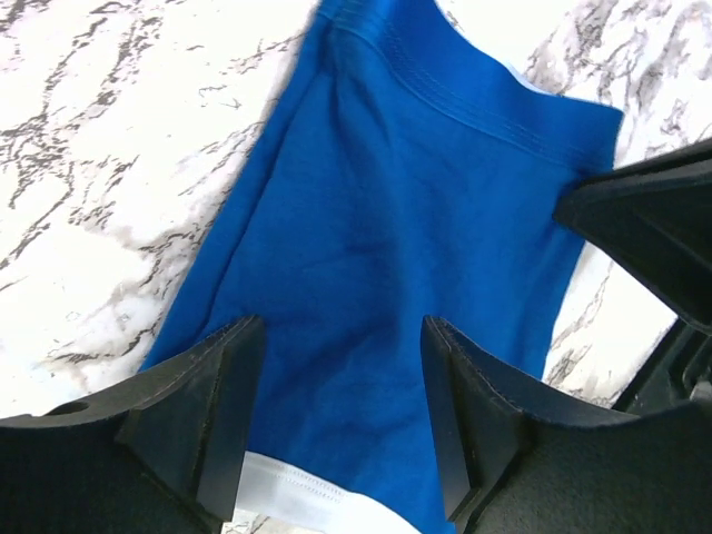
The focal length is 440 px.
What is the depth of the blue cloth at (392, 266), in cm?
17.5
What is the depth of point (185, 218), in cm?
13.8
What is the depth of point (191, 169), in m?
0.136
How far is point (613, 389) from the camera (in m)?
0.276
